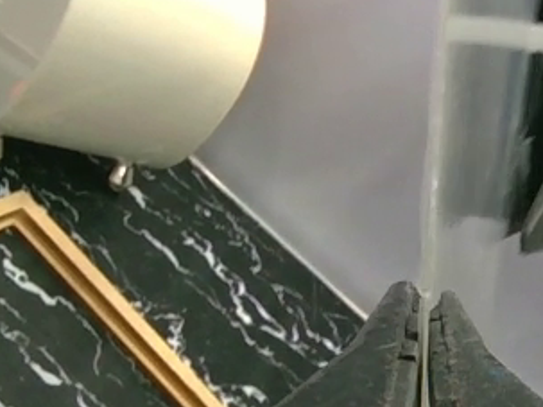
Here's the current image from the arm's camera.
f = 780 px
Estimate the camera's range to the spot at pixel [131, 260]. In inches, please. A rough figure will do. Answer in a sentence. The camera is separated from the spot at pixel [131, 260] by 30 in.
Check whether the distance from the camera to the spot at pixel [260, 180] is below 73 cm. No
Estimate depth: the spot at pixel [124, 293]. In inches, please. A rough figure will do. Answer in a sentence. The distance between the lens and the spot at pixel [124, 293] is 29 in.
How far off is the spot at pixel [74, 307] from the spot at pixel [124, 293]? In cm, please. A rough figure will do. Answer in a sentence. The spot at pixel [124, 293] and the spot at pixel [74, 307] sit about 5 cm from each other.
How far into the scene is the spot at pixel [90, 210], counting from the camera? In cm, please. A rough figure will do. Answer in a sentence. The distance from the camera to the spot at pixel [90, 210] is 77 cm.
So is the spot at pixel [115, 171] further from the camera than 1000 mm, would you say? No
